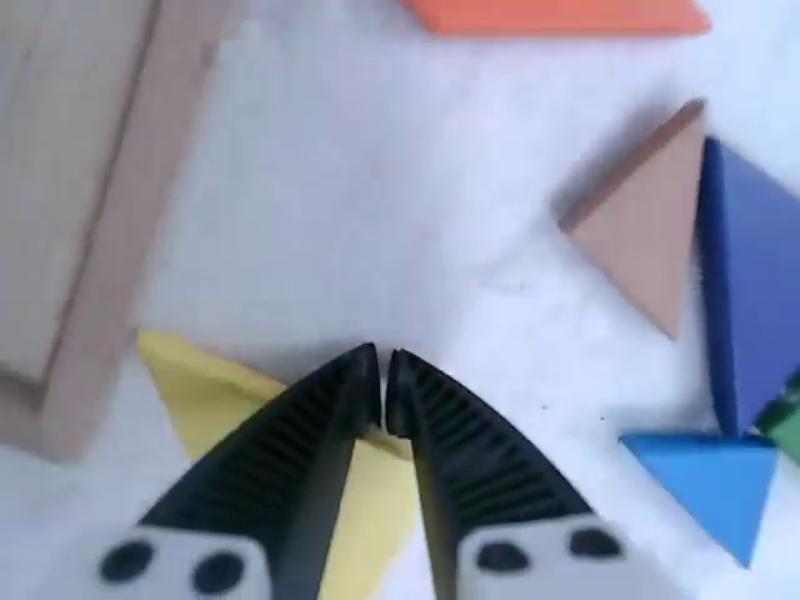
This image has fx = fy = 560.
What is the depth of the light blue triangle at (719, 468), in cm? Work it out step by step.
True span ≈ 2.2 cm
Endpoints: (682, 504), (752, 438)
Span in pixels = √((752 − 682)² + (504 − 438)²) = 96 px
Depth = focal length × true span / span in pixels = 560 × 2.2 / 96 = 12.8 cm
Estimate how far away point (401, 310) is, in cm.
11.6
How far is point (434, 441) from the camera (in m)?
0.10
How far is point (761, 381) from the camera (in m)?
0.12
